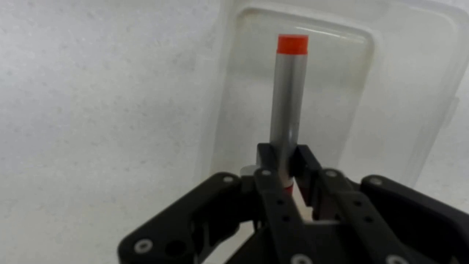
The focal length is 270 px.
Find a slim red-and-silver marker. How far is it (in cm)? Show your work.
Location: (292, 46)
Edge pixels: (272, 111), (300, 114)
Size in the image = √((300 − 272)² + (114 − 111)²) = 28 px
True size ≈ 1.6 cm
Depth = focal length × true size ÷ size in the image = 270 × 1.6 ÷ 28 = 15.4 cm
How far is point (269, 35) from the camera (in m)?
0.194
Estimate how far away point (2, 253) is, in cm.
24.7
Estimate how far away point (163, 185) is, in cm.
22.9
